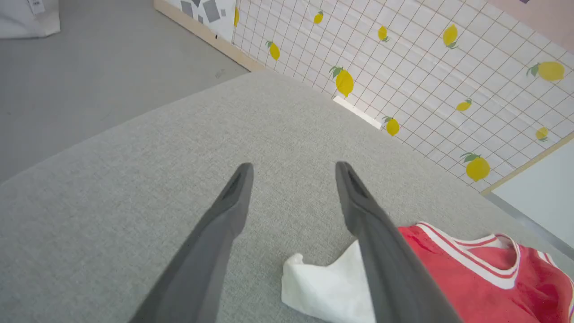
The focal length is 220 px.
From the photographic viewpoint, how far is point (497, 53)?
0.610 meters

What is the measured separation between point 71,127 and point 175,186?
27.26 inches

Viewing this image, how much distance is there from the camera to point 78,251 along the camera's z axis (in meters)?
0.155

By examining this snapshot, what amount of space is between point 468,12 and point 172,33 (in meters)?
1.273

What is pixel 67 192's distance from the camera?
18.1cm

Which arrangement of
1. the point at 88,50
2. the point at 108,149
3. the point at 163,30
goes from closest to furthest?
the point at 108,149, the point at 88,50, the point at 163,30

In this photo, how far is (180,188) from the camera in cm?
20.9

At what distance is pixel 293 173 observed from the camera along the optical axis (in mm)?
261

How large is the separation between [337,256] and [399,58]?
76.8 centimetres

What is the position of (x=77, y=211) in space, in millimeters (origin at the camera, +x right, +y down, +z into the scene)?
(-170, 48, 173)

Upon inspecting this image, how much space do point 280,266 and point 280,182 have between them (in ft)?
0.291

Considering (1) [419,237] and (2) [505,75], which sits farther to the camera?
(2) [505,75]

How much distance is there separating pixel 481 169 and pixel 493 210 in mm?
568

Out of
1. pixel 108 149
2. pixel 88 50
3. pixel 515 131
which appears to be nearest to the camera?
pixel 108 149

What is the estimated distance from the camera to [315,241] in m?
0.210

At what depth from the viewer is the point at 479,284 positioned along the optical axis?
21.3 centimetres

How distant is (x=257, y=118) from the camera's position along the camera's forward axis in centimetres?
31.9

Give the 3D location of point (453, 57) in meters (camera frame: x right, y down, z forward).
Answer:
(0.529, -0.301, 0.670)

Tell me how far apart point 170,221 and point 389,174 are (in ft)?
0.922

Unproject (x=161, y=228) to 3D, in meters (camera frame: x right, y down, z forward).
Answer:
(-0.103, 0.063, 0.180)

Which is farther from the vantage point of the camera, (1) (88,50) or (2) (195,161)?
(1) (88,50)

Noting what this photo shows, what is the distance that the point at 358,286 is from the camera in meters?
0.187

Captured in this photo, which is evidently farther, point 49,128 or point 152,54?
point 152,54
